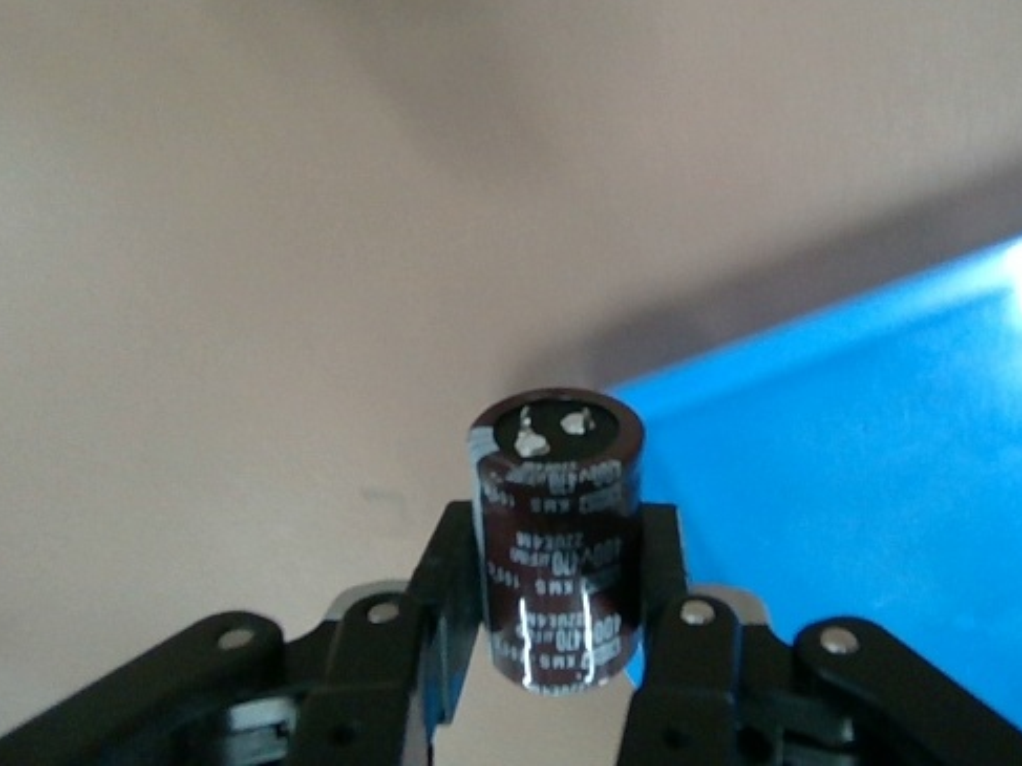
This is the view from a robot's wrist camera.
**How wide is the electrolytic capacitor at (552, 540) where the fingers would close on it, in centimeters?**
2.8

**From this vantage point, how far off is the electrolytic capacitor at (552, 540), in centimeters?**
13.3

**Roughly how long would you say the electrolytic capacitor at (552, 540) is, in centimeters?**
5.4

